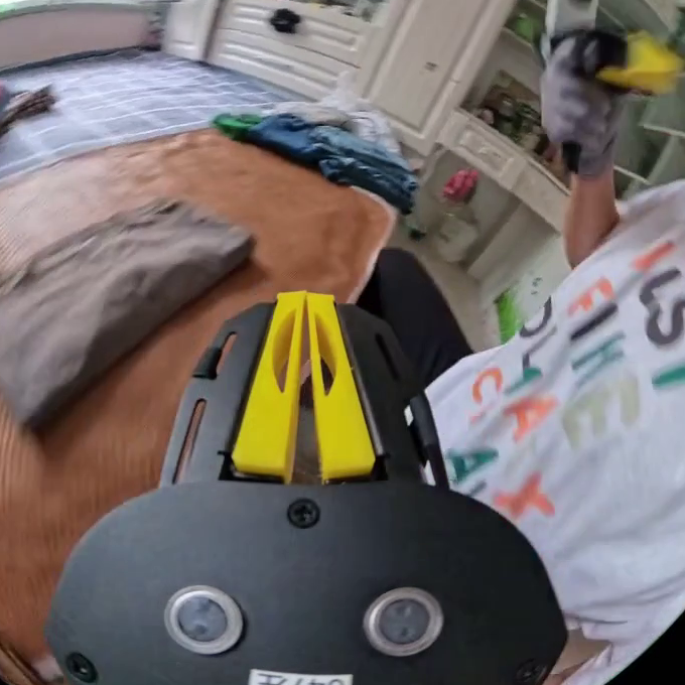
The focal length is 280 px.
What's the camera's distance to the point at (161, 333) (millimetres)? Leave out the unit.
352
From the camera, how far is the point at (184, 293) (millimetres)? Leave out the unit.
387
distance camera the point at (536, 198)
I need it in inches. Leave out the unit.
59.7
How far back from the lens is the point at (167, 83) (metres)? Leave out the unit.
1.004
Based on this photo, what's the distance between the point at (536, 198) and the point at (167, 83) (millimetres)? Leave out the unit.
2504
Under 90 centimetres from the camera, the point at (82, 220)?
yes
